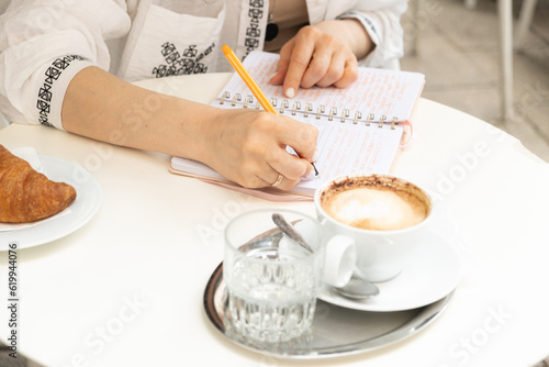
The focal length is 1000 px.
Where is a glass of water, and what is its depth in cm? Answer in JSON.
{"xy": [272, 274], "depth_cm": 67.9}
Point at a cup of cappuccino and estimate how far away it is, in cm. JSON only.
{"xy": [374, 221], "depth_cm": 71.9}
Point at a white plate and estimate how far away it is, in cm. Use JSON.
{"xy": [412, 280], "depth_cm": 73.1}
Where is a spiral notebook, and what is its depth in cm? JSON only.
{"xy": [335, 115], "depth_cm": 97.3}
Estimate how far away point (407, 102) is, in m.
0.997
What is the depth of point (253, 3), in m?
1.213
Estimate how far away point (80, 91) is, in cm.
94.2
